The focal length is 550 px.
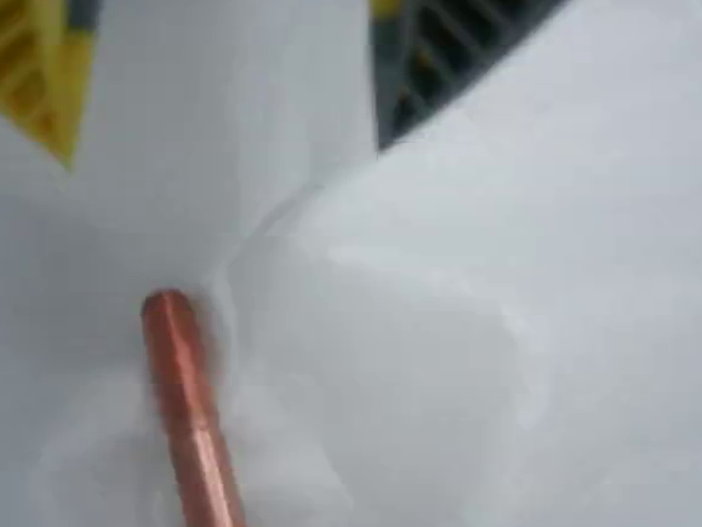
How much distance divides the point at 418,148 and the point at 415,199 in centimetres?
2.0

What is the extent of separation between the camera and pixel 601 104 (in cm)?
20.3

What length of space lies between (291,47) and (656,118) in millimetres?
136

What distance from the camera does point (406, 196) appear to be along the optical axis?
0.702 ft

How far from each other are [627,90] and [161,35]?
0.549 ft

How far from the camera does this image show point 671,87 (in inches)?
7.85

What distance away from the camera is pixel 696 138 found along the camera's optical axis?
207mm

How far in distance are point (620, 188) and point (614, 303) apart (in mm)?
49

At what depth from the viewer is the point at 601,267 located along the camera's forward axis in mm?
229

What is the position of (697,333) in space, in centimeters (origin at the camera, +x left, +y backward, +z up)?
(-14.5, -23.4, -2.9)

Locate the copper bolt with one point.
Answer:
[193,416]

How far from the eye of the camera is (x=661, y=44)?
19.3cm

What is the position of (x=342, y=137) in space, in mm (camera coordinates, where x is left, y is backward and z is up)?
(3, -205, 47)

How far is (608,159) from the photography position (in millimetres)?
211

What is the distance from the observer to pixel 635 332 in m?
0.235
